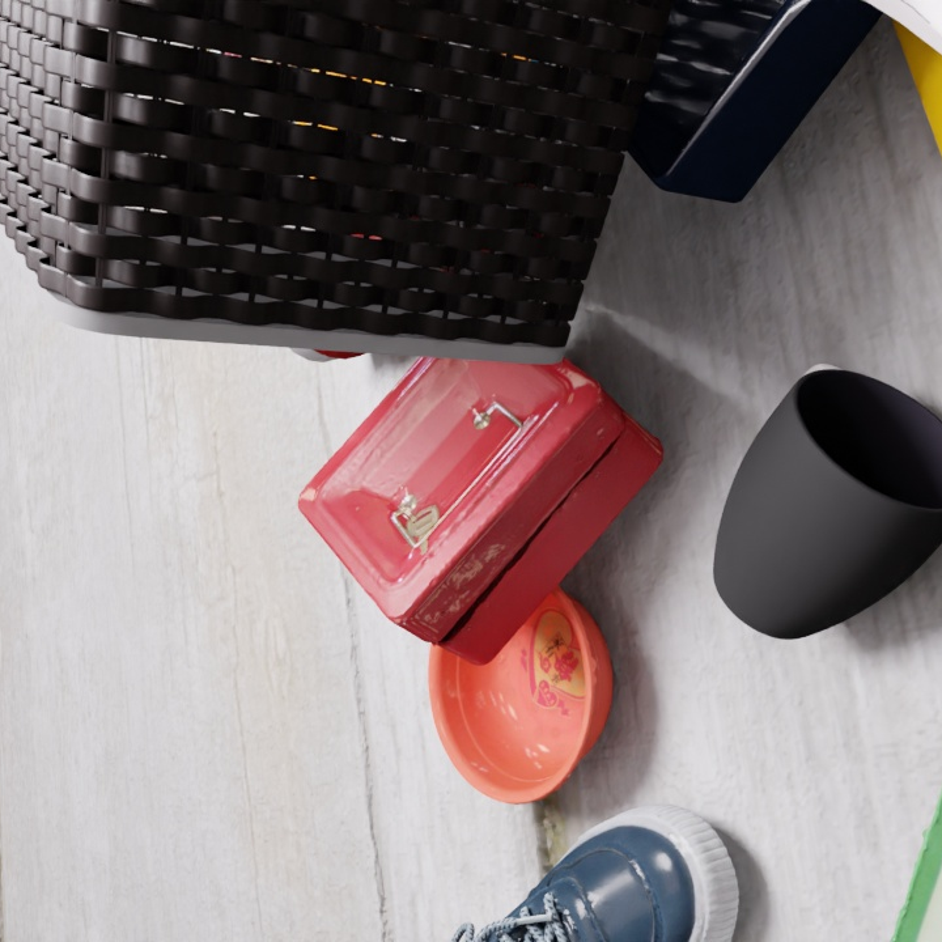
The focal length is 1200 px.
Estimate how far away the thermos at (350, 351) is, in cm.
73.3
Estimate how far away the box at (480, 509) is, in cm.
62.9
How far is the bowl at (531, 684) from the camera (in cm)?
65.9
